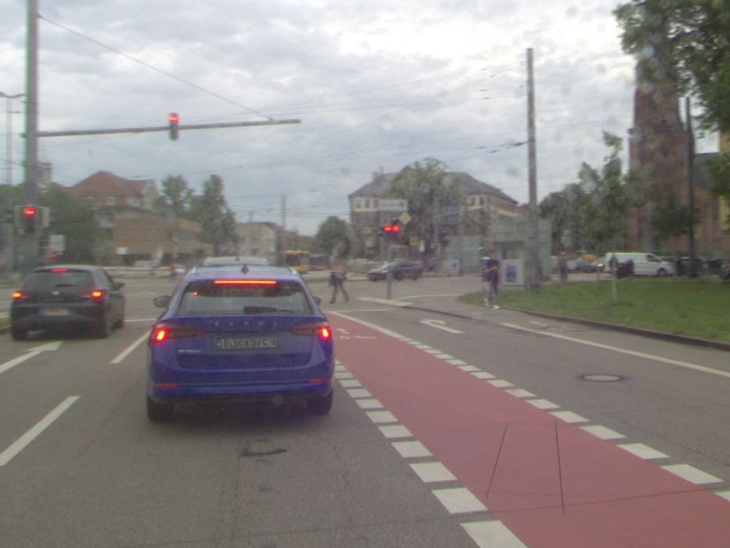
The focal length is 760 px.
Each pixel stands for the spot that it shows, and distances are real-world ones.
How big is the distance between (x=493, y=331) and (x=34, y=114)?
16.1 m

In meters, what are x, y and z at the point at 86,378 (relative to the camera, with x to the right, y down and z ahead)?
(-3.53, 1.28, 10.32)

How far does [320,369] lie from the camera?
6.96 meters

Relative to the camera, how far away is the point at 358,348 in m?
13.5

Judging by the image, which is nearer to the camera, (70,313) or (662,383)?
(662,383)

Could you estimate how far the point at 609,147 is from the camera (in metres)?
25.1

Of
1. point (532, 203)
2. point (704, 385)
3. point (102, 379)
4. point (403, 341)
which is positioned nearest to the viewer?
point (704, 385)

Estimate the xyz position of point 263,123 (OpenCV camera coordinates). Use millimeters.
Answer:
(-3329, -4843, 25917)

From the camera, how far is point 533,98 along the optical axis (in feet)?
105

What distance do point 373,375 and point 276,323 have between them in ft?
12.4

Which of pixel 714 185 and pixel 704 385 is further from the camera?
pixel 714 185

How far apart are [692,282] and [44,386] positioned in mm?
35573

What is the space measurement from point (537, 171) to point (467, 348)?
2038 cm

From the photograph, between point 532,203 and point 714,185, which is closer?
point 532,203

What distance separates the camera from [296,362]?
6.93 m

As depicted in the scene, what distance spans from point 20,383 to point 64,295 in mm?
5703

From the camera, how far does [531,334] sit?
52.7 ft

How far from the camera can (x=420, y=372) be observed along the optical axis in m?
10.5

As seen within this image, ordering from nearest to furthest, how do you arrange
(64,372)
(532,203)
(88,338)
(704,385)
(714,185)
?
(704,385) → (64,372) → (88,338) → (532,203) → (714,185)

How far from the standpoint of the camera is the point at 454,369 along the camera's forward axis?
10831 millimetres

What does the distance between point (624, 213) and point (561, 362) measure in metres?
15.0

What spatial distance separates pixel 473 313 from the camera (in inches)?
889

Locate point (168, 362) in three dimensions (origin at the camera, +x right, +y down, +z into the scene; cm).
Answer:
(-165, 71, 677)
